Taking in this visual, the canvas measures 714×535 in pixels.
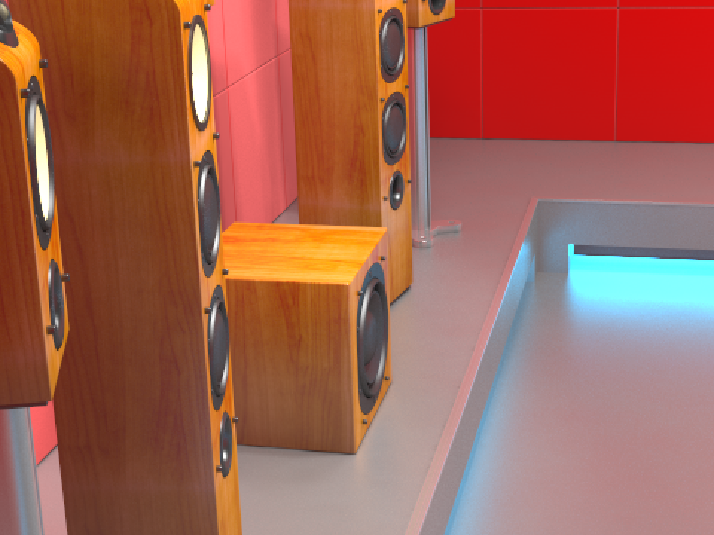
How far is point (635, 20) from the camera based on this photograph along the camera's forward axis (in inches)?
189

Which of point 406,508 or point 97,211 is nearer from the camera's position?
point 97,211

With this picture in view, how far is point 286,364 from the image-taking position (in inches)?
102

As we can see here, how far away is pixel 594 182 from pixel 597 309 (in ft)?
1.96

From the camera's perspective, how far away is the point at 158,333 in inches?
73.5

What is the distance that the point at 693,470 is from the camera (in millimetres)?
3047

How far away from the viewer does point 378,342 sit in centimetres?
282

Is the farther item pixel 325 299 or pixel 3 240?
pixel 325 299

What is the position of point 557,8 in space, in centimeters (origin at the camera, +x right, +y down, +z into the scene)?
(74, -96, 484)

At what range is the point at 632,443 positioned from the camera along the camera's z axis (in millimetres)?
3181

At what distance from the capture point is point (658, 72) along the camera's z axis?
4.84 m

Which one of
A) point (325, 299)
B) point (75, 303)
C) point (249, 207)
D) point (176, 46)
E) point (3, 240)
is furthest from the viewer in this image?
point (249, 207)

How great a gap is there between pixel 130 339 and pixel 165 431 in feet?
0.49

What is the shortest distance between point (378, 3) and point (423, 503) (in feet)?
4.14

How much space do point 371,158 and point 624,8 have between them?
6.37 feet

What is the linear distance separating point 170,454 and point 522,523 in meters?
1.15

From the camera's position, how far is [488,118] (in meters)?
5.04

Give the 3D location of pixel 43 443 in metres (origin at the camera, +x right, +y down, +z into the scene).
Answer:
(-0.63, 0.35, 2.65)

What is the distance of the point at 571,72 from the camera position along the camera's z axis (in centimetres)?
491

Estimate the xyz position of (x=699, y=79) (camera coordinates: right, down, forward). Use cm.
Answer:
(125, -69, 481)

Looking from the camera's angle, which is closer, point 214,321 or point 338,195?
point 214,321

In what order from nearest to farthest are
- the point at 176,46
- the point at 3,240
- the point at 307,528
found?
the point at 3,240 < the point at 176,46 < the point at 307,528

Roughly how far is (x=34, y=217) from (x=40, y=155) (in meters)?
0.14
